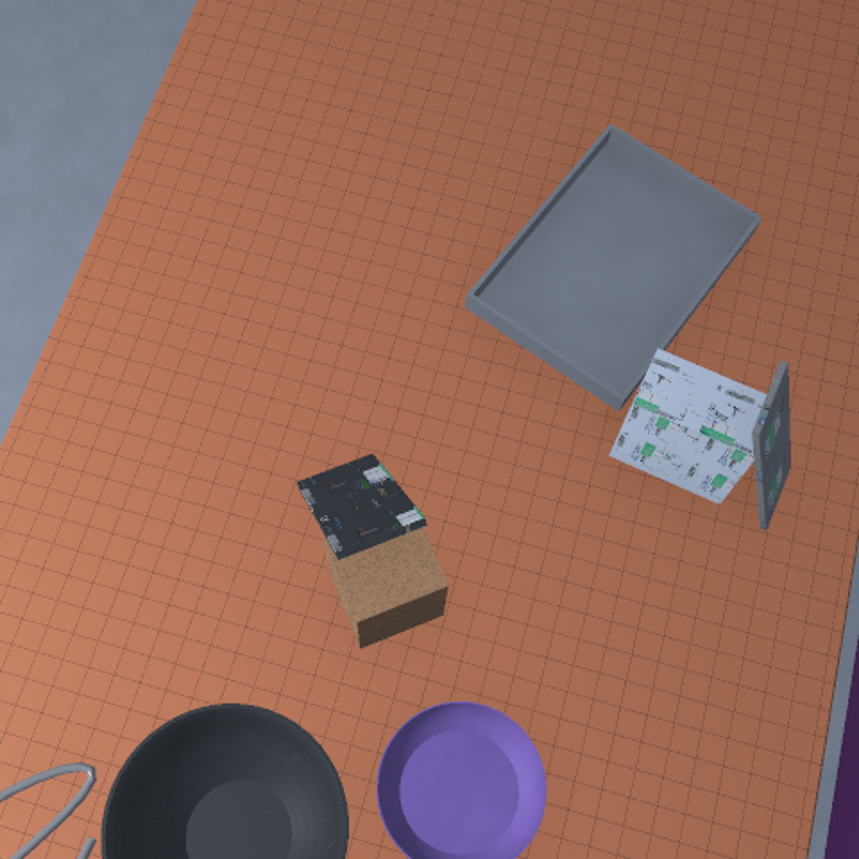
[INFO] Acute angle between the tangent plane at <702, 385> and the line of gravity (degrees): 90°
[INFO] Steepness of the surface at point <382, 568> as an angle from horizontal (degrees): 0°
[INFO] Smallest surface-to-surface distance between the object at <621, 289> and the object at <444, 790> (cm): 26.0 cm
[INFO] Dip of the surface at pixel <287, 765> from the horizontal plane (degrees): 48°
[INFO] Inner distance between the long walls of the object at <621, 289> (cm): 14.3 cm
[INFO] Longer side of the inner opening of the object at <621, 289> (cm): 19.9 cm
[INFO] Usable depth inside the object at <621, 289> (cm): 1.9 cm
